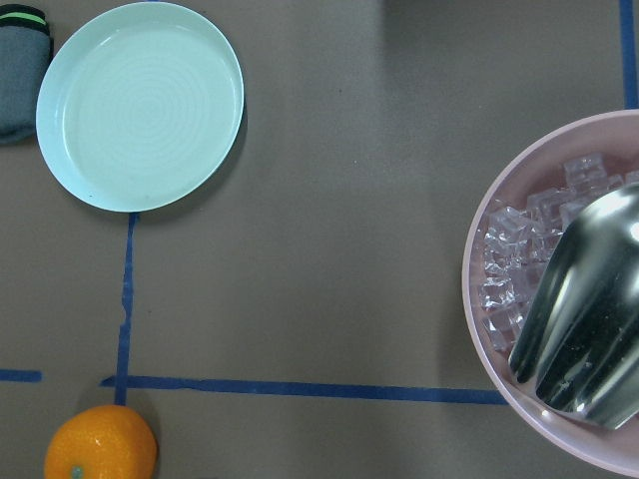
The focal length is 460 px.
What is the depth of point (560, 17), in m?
0.372
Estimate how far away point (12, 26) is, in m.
0.412
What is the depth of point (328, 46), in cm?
39.5
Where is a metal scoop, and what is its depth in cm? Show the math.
Location: (575, 351)
Endpoints: (574, 222), (574, 417)
Span in pixels = 417 − 222 = 195 px
Physical span ≈ 11.8 cm
Depth = focal length × physical span / span in pixels = 460 × 11.8 / 195 = 27.8 cm
